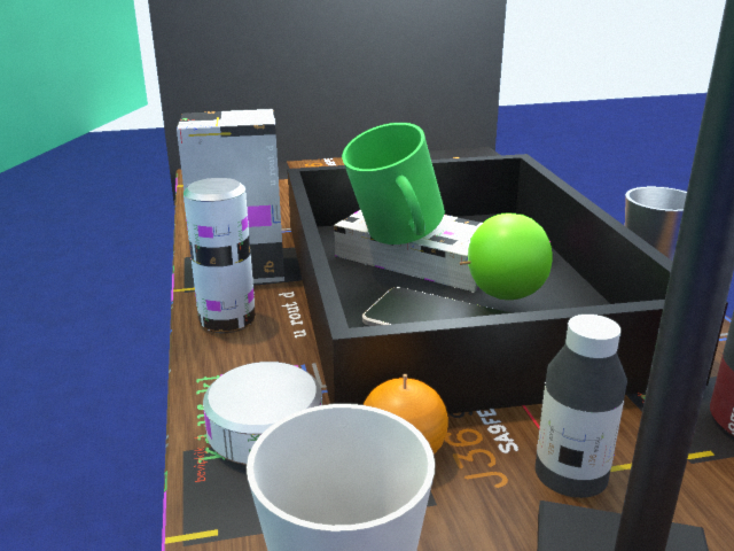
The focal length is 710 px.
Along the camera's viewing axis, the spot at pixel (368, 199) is 70.2 centimetres out.
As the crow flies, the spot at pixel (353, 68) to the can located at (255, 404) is 72.6 centimetres.
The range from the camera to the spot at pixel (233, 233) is 61.0 centimetres.
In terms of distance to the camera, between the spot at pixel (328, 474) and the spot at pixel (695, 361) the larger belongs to the spot at pixel (328, 474).
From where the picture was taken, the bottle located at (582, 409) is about 43.5 centimetres away.
